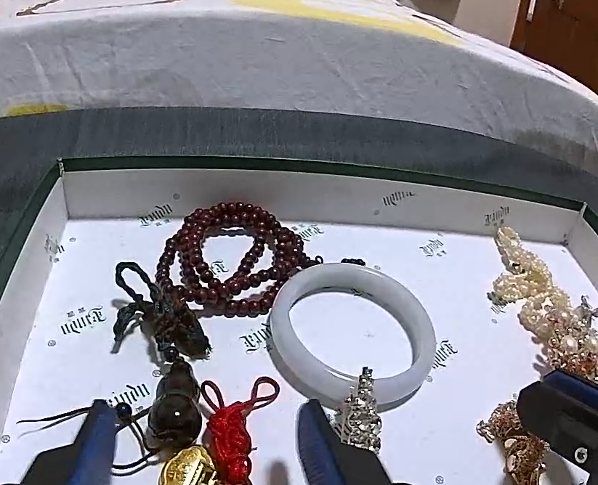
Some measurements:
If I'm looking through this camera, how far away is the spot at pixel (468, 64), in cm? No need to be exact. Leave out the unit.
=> 43
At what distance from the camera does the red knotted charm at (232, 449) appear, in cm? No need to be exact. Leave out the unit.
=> 12
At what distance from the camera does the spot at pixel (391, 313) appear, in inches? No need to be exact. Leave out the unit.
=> 8
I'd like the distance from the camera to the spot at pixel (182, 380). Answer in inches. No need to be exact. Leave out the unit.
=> 5
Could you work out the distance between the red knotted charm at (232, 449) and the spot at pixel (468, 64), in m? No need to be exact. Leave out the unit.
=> 0.45
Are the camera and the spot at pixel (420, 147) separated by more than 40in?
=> No
